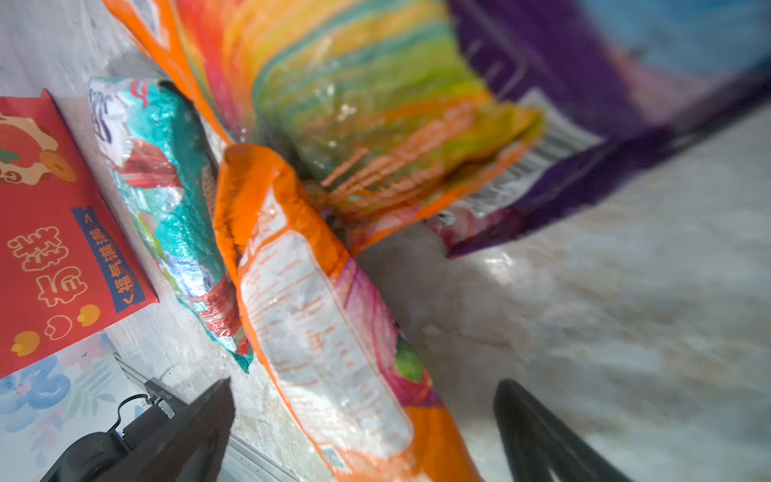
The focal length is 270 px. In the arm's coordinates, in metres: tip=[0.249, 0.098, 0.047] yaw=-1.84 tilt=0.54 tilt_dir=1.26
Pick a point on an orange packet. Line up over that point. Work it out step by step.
Orange packet: pixel (341, 362)
Where the gripper would land: (403, 326)
Error right in the picture ~ 0.004 m
Error up in the picture ~ 0.033 m (as if seen from straight overhead; perspective puts the point's pixel below the landing spot)
Picture right, in the arm's axes = (cos(yaw), sin(yaw)) = (cos(-1.84), sin(-1.84)) = (-0.266, -0.964)
Picture up, in the arm's axes = (-sin(yaw), cos(yaw)) = (0.964, -0.266)
Move = error right * picture right + error up * picture up = 0.004 * (-0.266, -0.964) + 0.033 * (0.964, -0.266) = (0.031, -0.013) m
Goal = tip + move = (0.249, 0.098) + (0.031, -0.013) = (0.280, 0.085) m
Length of the move = sqrt(0.031**2 + (-0.013)**2) = 0.034 m
Lined up before moving (within 0.02 m)? 0.034 >= 0.02, so no
